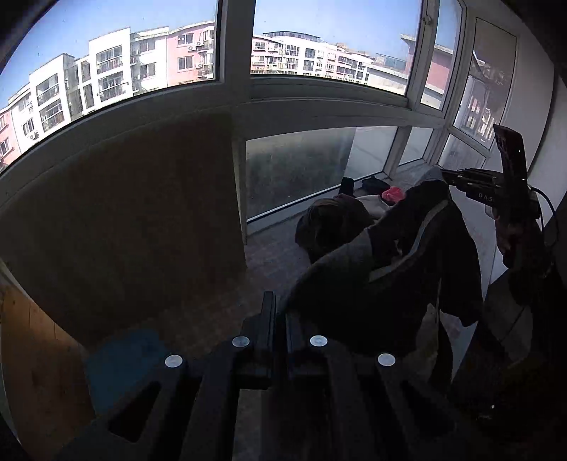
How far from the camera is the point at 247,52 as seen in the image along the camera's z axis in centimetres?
25.1

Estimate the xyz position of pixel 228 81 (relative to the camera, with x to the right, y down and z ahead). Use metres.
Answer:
(-0.086, -0.253, 0.275)

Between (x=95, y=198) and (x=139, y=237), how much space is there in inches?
4.25

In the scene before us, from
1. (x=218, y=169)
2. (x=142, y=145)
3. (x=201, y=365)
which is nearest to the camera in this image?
(x=201, y=365)

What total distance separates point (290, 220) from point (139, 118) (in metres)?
0.498

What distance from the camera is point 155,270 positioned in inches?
14.78

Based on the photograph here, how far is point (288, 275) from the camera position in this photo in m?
0.517

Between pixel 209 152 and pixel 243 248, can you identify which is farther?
pixel 243 248

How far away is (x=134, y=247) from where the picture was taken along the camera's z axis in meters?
0.328

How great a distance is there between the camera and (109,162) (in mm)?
232

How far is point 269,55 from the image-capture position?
0.357 m

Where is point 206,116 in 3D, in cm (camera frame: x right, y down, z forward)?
(-11.5, -18.7, 28.0)

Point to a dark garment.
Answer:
(383, 283)

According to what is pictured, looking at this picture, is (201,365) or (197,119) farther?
(197,119)

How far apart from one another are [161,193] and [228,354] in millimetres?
318

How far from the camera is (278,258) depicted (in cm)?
55.0

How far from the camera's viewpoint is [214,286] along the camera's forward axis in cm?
48.3

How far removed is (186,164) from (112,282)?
0.275 meters
